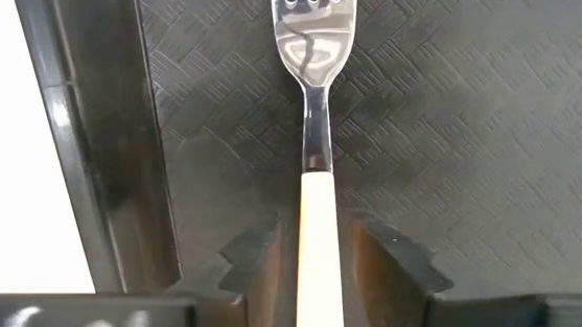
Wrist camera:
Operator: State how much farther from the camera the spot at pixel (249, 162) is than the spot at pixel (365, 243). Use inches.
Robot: Roughly 0.8 inches
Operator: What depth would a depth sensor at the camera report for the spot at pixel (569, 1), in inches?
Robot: Roughly 3.8 inches
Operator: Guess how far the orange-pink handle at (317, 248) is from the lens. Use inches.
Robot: Roughly 3.9 inches
